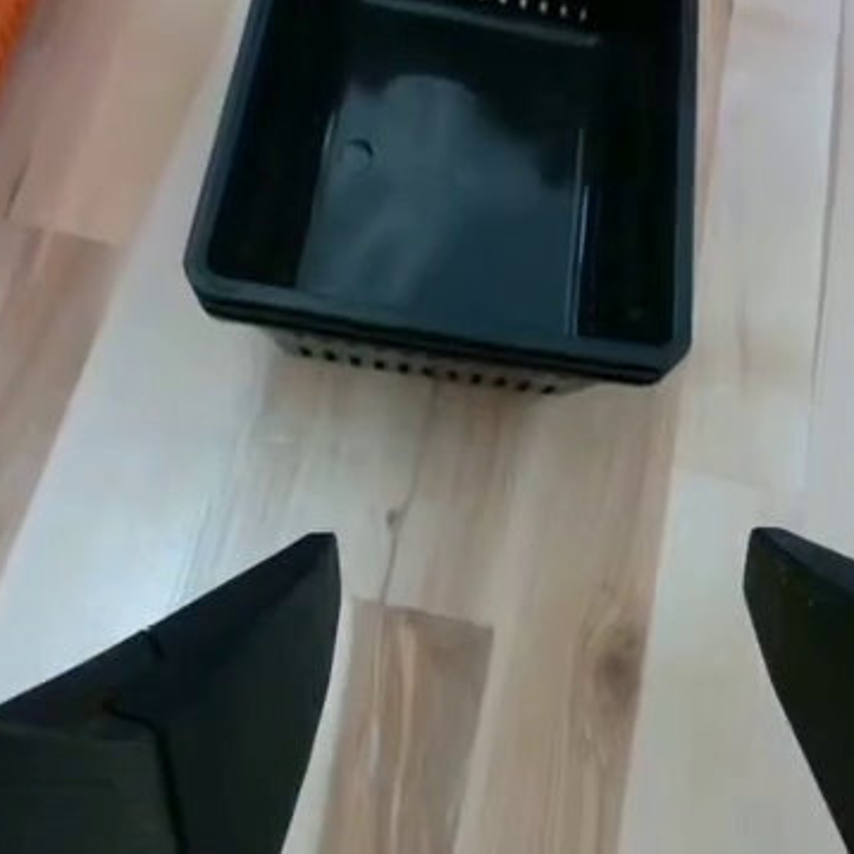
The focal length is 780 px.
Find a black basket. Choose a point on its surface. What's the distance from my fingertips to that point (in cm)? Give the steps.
Where the fingertips would meet: pixel (544, 567), depth ≈ 11.0 cm
Black basket: pixel (447, 213), depth ≈ 24.3 cm
Forward = object depth - fingertip depth = 24.3 - 11.0 = 13.3 cm
Right of the fingertips ≈ -1.8 cm
Down from the fingertips ≈ -8.8 cm
Straight-line distance = √(forward² + right² + down²) = √(13.3² + (-1.8)² + (-8.8)²) = 16.0 cm
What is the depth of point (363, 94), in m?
0.251
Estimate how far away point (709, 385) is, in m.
0.247
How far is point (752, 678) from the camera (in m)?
0.221
